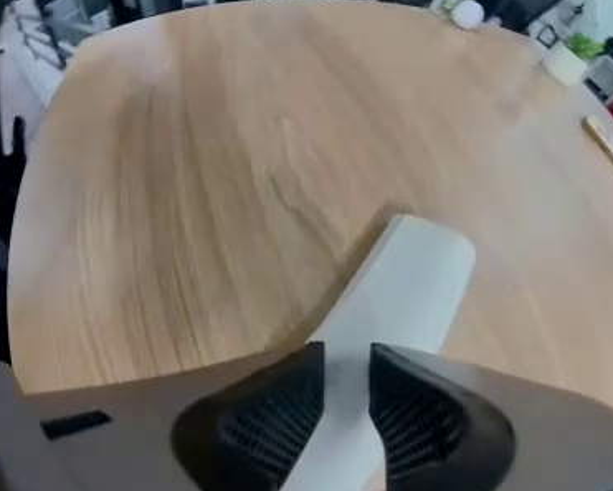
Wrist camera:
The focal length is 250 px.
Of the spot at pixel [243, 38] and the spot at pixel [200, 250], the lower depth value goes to the spot at pixel [200, 250].
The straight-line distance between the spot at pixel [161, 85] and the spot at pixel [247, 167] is 14 centimetres.
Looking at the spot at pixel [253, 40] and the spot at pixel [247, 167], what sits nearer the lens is the spot at pixel [247, 167].
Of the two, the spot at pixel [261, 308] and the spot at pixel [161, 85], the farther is the spot at pixel [161, 85].
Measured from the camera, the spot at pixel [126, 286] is 14 centimetres away.
